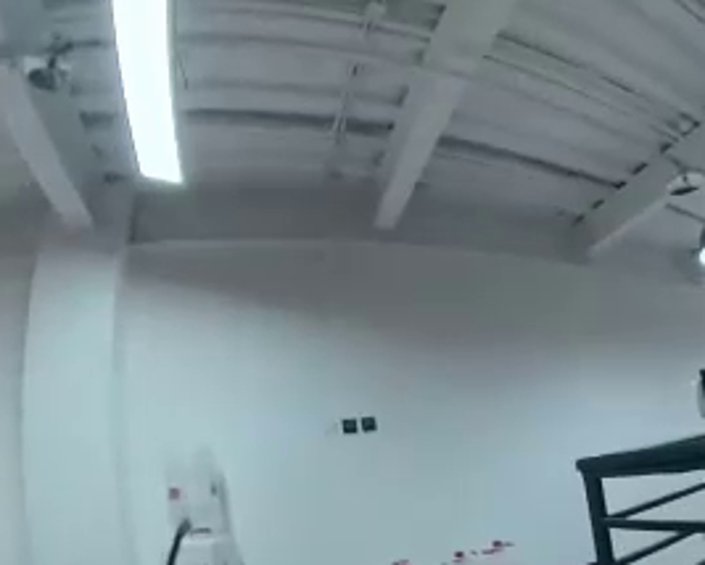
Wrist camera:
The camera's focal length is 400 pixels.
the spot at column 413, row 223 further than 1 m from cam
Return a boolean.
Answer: true
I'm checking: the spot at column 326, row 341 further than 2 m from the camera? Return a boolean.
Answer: true
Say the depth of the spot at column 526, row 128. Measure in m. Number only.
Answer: 2.43
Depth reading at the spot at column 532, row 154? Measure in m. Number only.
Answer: 2.62
